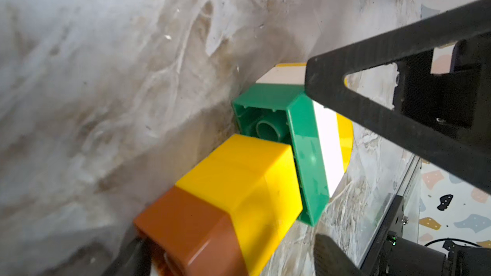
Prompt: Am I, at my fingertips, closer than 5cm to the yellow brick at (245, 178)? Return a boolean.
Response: true

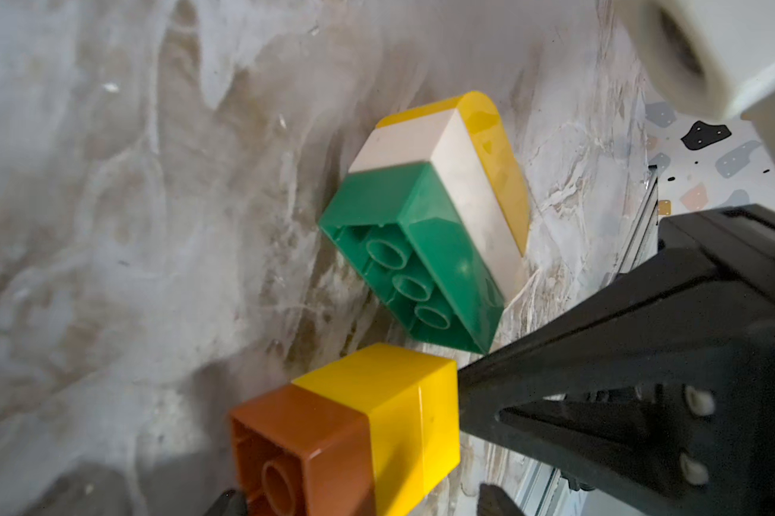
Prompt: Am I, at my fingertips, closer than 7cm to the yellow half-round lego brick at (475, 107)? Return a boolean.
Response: false

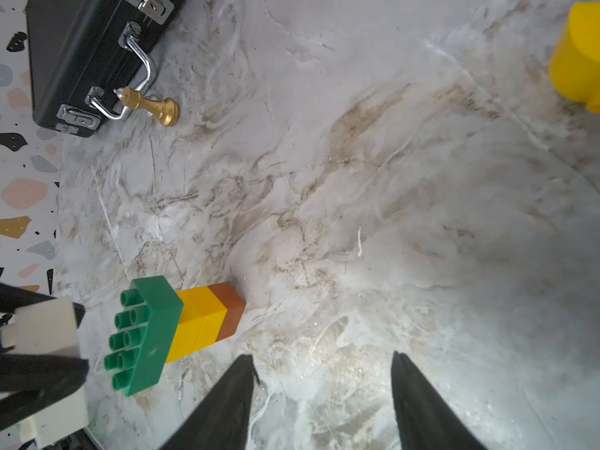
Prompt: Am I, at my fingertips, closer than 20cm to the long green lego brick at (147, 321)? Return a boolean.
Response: true

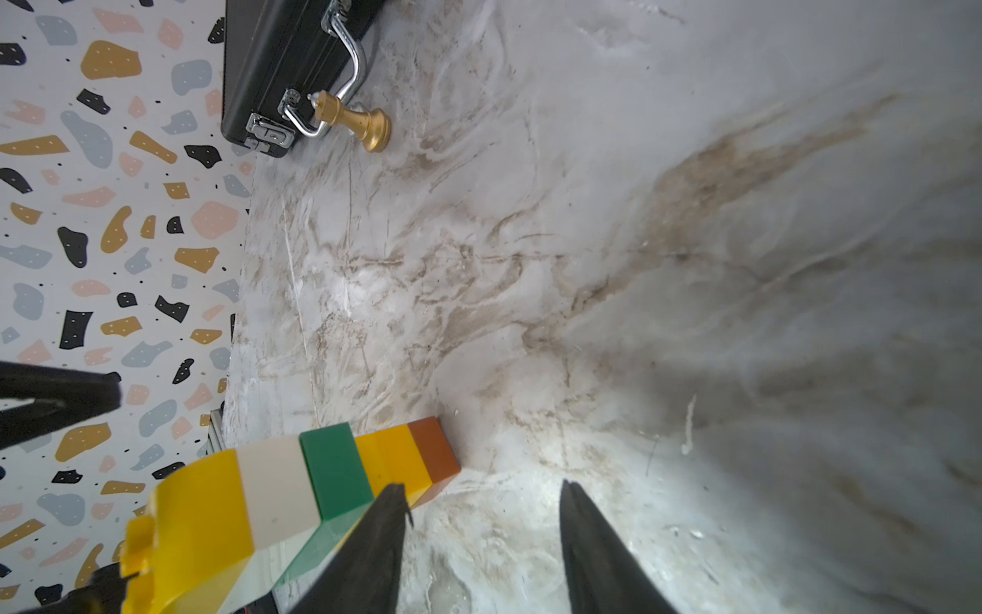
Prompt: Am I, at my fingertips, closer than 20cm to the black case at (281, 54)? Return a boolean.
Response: false

